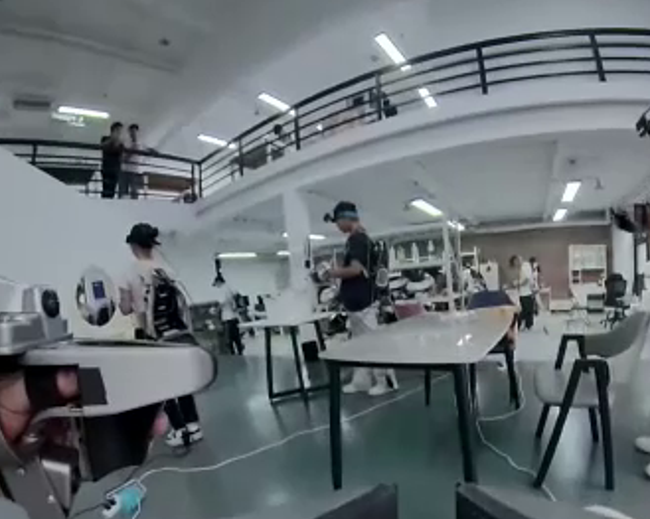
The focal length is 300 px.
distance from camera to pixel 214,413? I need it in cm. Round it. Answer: It's about 255 cm away.
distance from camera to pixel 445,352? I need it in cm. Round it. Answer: It's about 89 cm away.
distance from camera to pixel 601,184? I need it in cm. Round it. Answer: It's about 326 cm away.
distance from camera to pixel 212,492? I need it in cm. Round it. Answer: It's about 134 cm away.
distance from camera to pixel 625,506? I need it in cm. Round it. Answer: It's about 48 cm away.
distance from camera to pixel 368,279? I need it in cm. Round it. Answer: It's about 246 cm away.
